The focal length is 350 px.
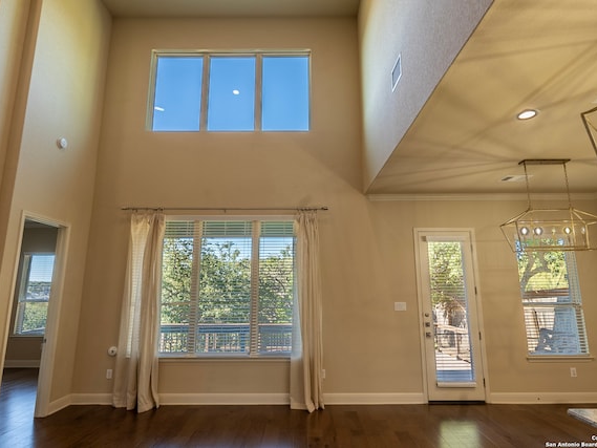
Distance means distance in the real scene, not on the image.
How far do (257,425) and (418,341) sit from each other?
7.36ft

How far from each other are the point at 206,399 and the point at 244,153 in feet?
10.9

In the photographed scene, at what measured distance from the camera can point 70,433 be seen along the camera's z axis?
3.58 meters

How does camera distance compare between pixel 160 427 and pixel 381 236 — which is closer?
pixel 160 427

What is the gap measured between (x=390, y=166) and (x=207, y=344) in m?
3.24

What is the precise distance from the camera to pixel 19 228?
3613 mm

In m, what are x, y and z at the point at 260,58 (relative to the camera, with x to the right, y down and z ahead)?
(-0.59, -2.60, 5.55)

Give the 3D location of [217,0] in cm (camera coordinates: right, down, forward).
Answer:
(-120, -333, 527)

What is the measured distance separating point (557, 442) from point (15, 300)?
28.6 feet

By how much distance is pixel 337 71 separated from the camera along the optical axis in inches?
212

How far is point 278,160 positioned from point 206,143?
1092 mm

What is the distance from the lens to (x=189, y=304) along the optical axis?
15.6 feet

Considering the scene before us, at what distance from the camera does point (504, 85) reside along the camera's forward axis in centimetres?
227

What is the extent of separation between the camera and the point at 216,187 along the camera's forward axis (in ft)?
16.4

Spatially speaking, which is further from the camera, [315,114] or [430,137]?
[315,114]

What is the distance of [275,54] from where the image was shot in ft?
18.3

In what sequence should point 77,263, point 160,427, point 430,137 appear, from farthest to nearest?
point 77,263
point 160,427
point 430,137

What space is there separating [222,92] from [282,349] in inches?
154

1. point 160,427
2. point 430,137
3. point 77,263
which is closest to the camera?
point 430,137

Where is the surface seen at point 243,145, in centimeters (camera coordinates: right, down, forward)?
(-79, -115, 515)

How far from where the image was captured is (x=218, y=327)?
472cm

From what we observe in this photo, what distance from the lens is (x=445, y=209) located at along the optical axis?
16.2 ft
